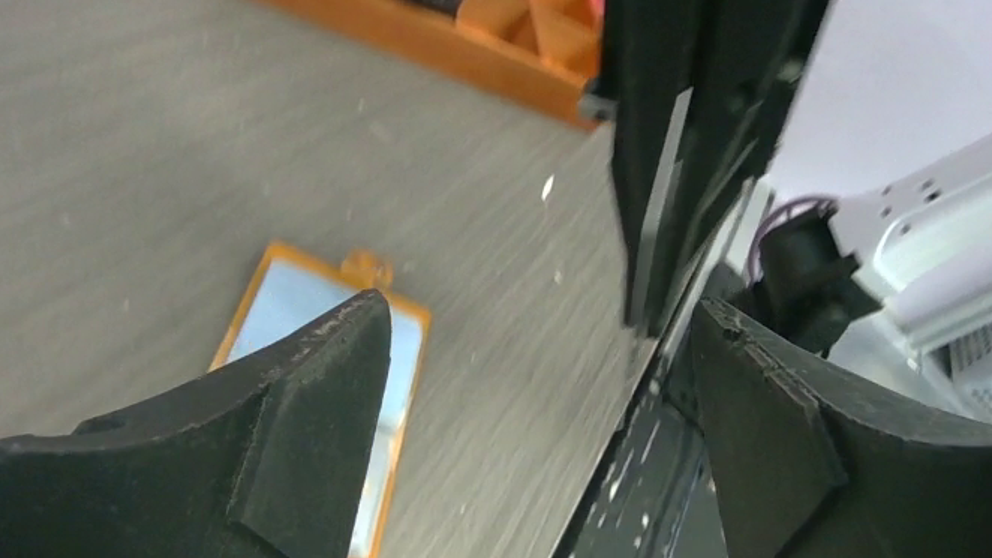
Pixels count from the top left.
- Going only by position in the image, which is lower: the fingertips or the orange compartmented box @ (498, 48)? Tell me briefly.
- In the image, the fingertips appear lower than the orange compartmented box @ (498, 48).
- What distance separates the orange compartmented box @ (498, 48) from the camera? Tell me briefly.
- It's about 53.6 centimetres away.
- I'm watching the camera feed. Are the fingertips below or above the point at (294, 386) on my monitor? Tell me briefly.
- In the 2D image, the fingertips are above the point at (294, 386).
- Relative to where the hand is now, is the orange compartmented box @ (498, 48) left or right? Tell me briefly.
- Hmm, left.
